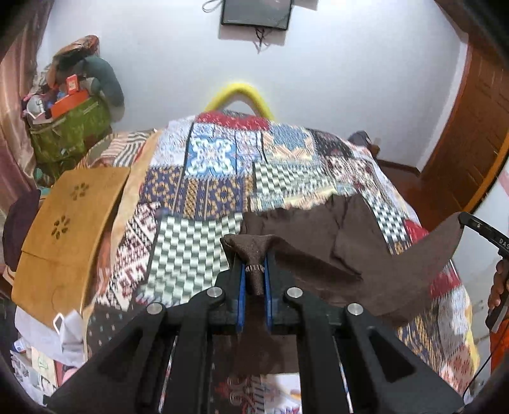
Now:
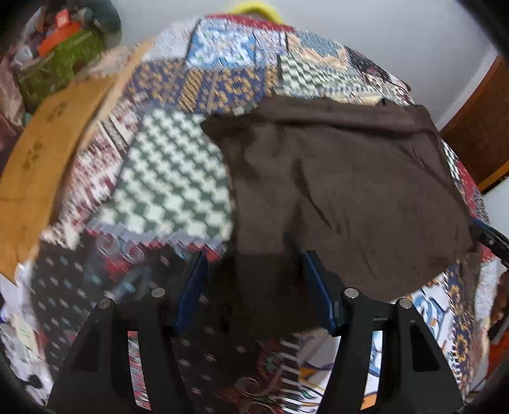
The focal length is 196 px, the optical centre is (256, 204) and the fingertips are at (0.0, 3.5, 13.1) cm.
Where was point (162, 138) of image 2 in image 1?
[174, 240]
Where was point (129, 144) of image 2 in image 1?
[152, 242]
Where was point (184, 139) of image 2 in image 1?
[189, 241]
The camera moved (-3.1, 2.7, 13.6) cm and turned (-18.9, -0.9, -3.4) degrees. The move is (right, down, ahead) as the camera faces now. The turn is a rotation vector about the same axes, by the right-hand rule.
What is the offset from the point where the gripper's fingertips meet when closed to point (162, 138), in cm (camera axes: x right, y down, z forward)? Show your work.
Same point in image 1: (174, 240)
Lens distortion: too large to triangulate
Depth ≈ 22.5 cm
Right of the camera ≈ -12.3 cm
Down from the camera ≈ -8.7 cm
Offset = (right, down, depth) - fingertips = (-12.3, -8.7, 22.5) - (0.0, 3.5, 13.1) = (-12.3, -12.2, 9.4) cm
Between the fingers? no
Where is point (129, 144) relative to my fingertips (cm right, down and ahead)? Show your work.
Same point in image 1: (152, 242)
Lens distortion: too large to triangulate
Depth ≈ 20.6 cm
Right of the camera ≈ -16.3 cm
Down from the camera ≈ -7.8 cm
Offset = (right, down, depth) - fingertips = (-16.3, -7.8, 20.6) - (0.0, 3.5, 13.1) = (-16.3, -11.3, 7.5) cm
Between the fingers? no
